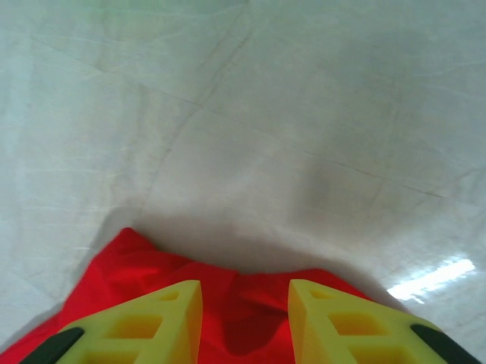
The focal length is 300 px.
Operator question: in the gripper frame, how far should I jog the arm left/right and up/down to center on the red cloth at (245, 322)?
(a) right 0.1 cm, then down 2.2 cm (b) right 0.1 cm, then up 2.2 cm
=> a
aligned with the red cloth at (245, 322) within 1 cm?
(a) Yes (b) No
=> b
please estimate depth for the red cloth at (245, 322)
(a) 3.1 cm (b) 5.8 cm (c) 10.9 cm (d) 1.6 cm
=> c
